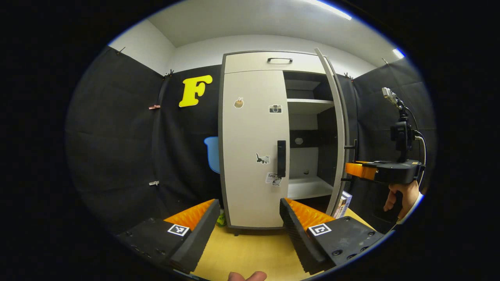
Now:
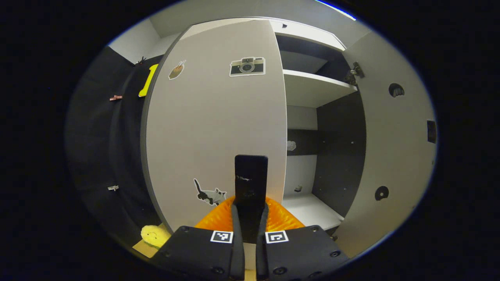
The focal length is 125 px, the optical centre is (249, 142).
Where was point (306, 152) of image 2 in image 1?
[310, 145]
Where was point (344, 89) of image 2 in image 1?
[328, 105]
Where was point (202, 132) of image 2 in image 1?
[257, 134]
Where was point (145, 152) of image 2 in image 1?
[221, 144]
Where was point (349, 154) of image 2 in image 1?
[334, 144]
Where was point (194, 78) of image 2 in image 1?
[249, 108]
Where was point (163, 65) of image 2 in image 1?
[224, 95]
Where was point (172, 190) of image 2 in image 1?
[237, 163]
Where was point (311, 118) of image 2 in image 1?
[313, 121]
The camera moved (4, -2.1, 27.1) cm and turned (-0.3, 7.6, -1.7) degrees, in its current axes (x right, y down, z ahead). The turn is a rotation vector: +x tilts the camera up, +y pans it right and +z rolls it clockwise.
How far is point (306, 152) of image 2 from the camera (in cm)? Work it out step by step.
In image 1: (310, 145)
Lens distortion: too large to triangulate
Estimated depth: about 51.0 cm
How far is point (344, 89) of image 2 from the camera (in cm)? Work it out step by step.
In image 1: (328, 105)
Lens distortion: too large to triangulate
Estimated depth: about 24.9 cm
